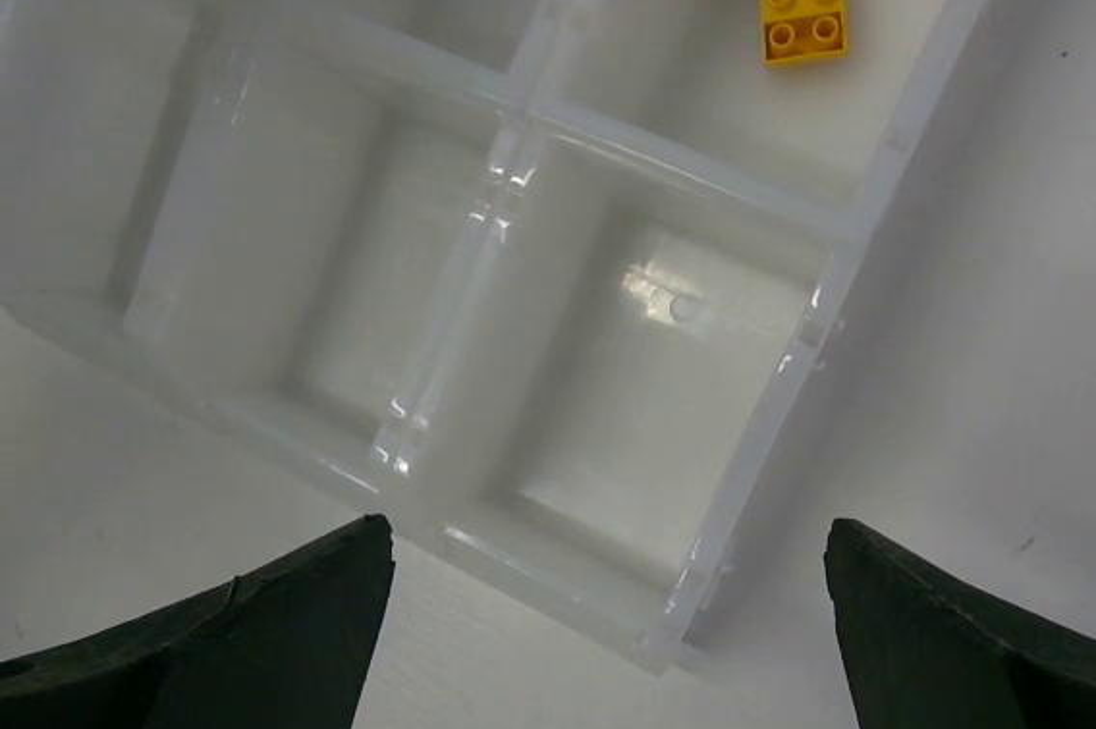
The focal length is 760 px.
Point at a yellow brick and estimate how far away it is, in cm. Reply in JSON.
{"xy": [803, 22], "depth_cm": 28.8}
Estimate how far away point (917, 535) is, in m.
0.308
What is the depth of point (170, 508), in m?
0.395
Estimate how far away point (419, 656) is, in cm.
36.4
